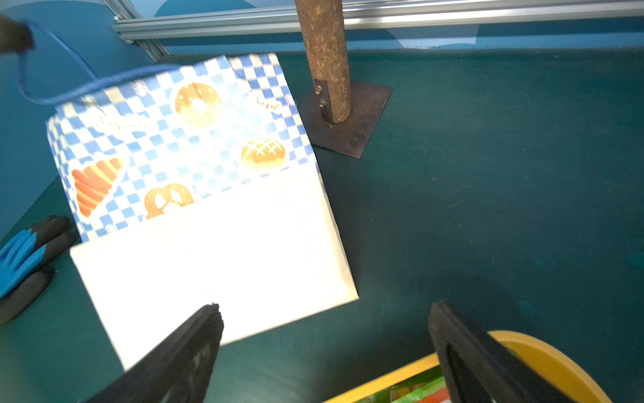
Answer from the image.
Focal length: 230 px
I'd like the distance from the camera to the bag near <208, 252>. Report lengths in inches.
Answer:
8.9
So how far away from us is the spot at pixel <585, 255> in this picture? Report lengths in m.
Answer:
0.231
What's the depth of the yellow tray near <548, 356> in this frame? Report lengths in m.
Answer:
0.157
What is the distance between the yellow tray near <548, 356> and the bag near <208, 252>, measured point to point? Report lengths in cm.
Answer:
27.8
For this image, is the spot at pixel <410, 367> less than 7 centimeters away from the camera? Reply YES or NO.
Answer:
NO
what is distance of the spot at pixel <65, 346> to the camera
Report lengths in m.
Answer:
0.298
